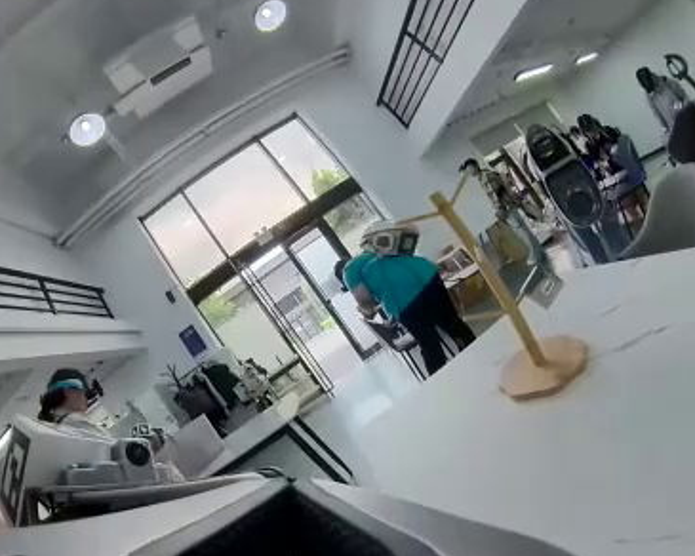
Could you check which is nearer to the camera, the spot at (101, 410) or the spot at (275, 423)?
the spot at (275, 423)
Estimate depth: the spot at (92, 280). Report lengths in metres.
3.76 meters
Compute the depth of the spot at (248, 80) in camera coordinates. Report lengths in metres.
4.37 meters
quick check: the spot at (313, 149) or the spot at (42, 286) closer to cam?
the spot at (42, 286)
